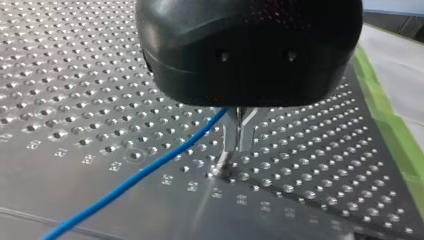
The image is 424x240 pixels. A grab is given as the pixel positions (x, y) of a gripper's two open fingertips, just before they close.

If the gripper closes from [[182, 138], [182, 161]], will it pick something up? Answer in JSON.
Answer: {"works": false, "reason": "slips"}

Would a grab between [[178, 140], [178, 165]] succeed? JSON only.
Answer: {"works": false, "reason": "slips"}

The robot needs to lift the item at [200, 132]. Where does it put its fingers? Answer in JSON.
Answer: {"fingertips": [[165, 132], [233, 131]]}

